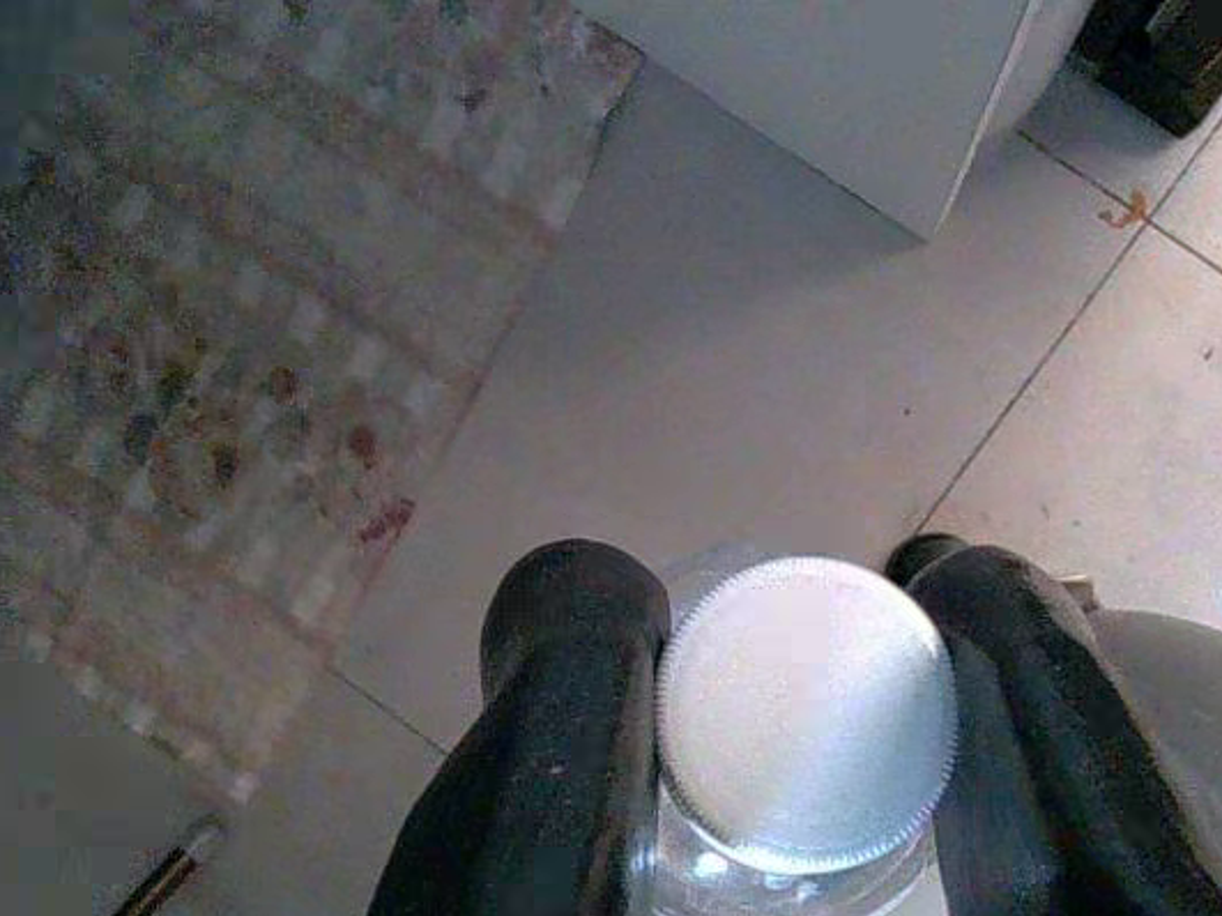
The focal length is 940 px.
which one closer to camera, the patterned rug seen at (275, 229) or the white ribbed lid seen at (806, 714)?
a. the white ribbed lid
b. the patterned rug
a
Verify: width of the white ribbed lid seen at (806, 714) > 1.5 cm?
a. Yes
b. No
a
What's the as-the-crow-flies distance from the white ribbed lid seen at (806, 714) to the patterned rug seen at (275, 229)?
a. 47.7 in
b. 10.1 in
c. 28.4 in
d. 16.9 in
c
